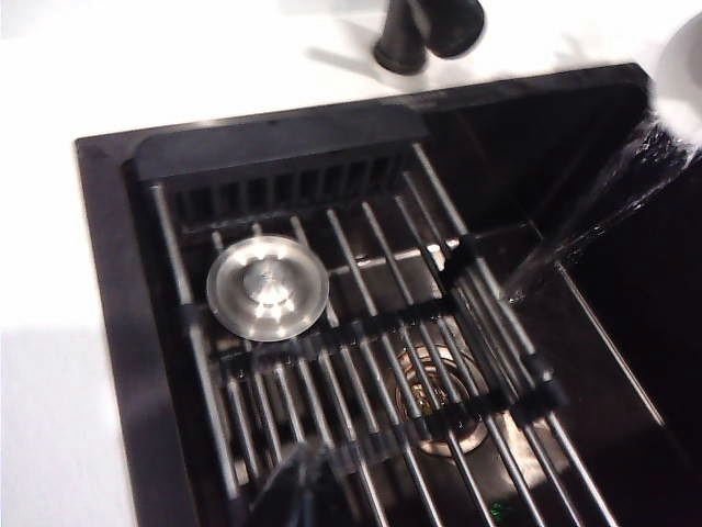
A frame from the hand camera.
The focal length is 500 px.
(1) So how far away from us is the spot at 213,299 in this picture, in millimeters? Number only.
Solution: 346
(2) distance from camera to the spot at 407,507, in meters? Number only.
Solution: 0.430
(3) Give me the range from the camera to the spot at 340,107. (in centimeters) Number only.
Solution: 38.3
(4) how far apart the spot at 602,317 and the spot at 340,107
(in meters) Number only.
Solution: 0.381
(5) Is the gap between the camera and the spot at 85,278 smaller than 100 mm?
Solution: No.
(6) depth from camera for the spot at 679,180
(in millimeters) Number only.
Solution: 446
